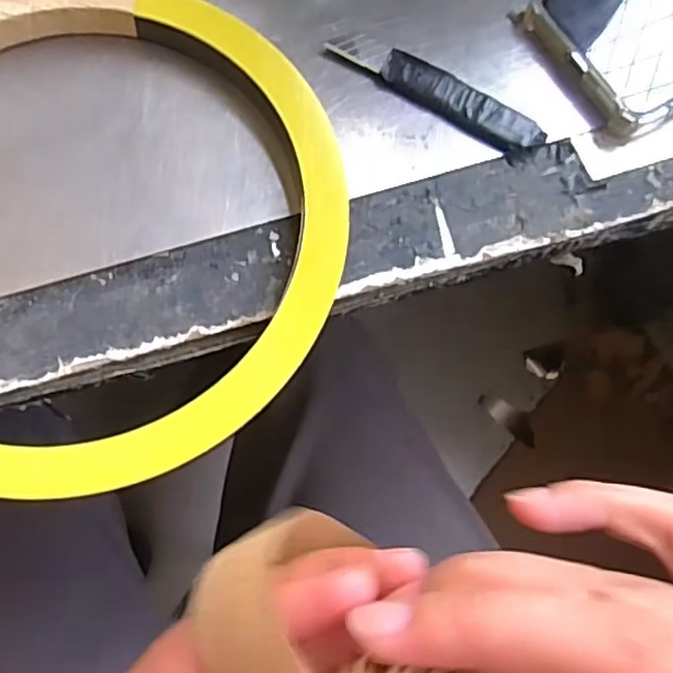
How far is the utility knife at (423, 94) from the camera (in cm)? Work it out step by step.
Opposite edges: (337, 38), (536, 150)
True span across the line of sight: about 10.2 cm
Span in the image = sqrt((536 - 337)^2 + (150 - 38)^2) = 228 px
Focal length: about 650 px
Depth = focal length * true span / span in the image = 650 * 10.2 / 228 = 29.1 cm
